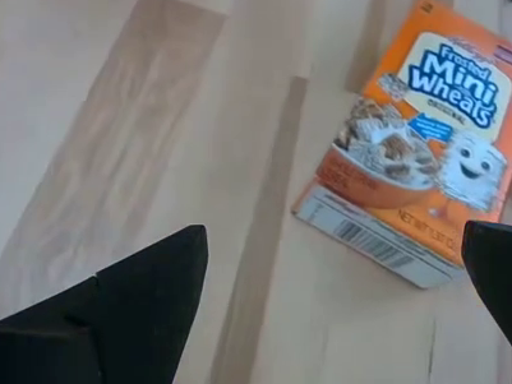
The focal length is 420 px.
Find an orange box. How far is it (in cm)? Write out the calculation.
Pixel: (415, 171)
Opposite edges: (357, 102), (507, 189)
Size in the image = √((507 - 357)² + (189 - 102)²) = 173 px
Actual size ≈ 7.0 cm
Depth = focal length × actual size / size in the image = 420 × 7.0 / 173 = 17.0 cm
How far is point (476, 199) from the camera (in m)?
0.161
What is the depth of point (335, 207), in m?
0.160
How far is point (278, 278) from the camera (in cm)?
17.5
